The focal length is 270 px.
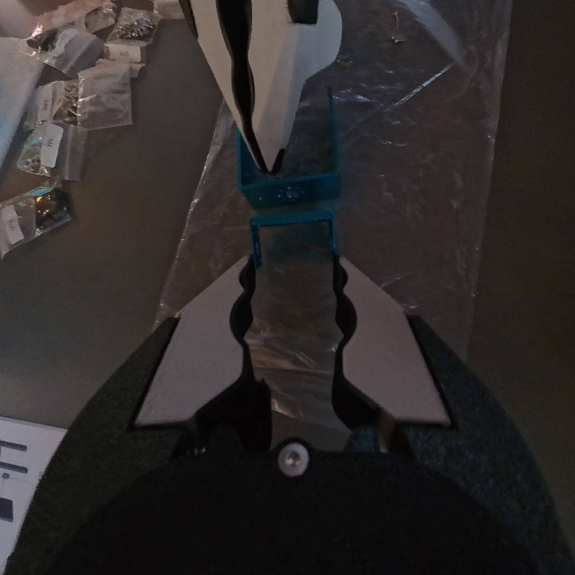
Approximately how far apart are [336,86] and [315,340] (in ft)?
0.544

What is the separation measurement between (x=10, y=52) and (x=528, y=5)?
39.5 cm

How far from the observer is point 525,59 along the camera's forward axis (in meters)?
0.155

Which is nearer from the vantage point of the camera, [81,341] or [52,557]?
[52,557]

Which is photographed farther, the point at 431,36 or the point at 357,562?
the point at 431,36

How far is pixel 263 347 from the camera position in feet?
0.513

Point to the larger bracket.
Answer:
[289,192]

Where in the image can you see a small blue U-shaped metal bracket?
(291, 222)

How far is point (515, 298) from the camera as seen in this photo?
0.444ft

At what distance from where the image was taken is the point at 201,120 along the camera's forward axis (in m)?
0.193

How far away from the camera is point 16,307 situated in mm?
194

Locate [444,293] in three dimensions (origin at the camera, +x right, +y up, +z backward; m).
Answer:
(0.085, -0.003, -0.142)

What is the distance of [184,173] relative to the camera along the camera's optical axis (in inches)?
7.39

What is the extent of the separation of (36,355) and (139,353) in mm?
161

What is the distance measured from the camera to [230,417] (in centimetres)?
7.1

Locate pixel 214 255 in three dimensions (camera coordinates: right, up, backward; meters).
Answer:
(-0.045, 0.020, -0.172)

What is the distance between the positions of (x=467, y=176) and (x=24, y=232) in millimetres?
294

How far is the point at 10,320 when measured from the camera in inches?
7.59

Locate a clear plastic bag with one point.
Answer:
[412, 152]
